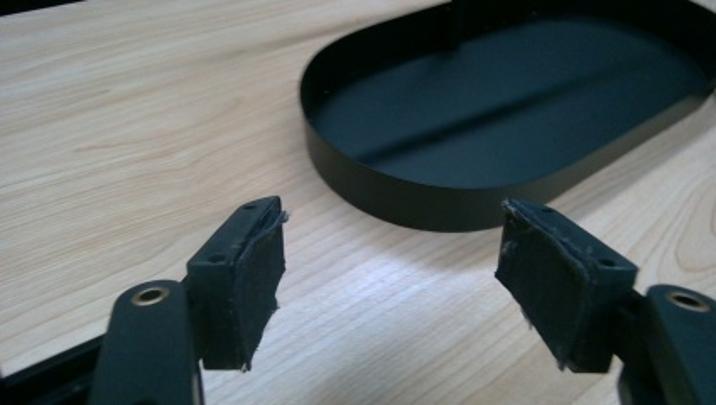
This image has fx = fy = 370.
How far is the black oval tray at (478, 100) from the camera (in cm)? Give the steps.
True size ≈ 21.7 cm
Edge pixels: (306, 118), (686, 113)
Size in the image = √((686 − 306)² + (118 − 113)²) = 380 px
Distance from the camera = focal length × true size / size in the image = 370 × 21.7 / 380 = 21.1 cm
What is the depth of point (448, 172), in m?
0.191
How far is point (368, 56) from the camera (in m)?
0.247
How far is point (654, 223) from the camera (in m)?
0.171
